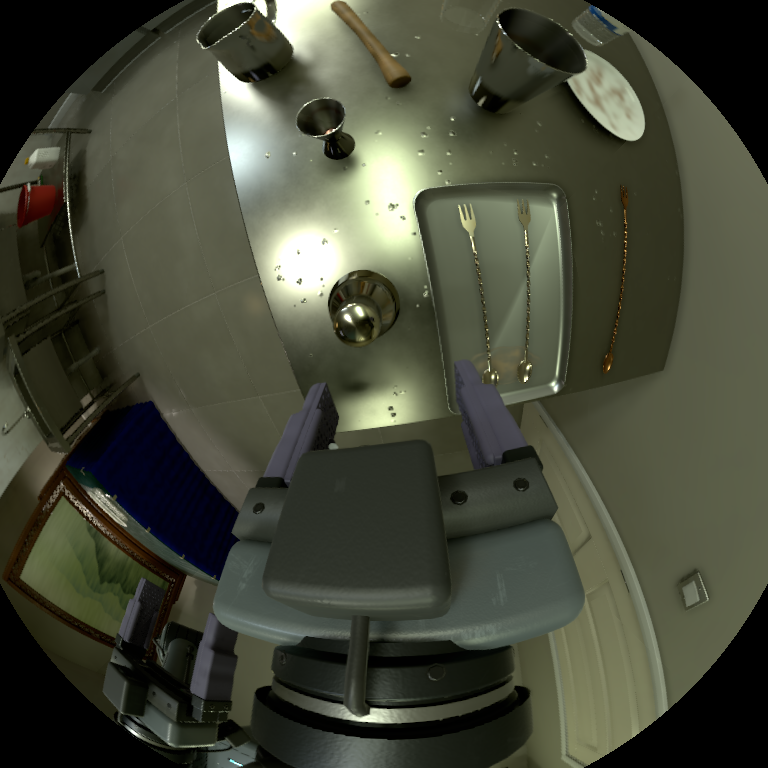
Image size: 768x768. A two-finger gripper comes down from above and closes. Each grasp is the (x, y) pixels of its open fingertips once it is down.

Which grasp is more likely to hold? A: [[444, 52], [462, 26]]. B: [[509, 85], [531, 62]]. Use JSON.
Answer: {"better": "B", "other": "misses"}

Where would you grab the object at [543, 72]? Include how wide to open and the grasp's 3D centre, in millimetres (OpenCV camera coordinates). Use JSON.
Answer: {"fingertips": [[474, 37], [559, 96]], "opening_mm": 90, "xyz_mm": [113, -269, 71]}

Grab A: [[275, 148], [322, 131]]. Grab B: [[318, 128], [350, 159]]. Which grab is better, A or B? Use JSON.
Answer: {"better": "B", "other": "misses"}

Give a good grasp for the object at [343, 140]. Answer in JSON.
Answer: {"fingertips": [[313, 142], [364, 129]]}

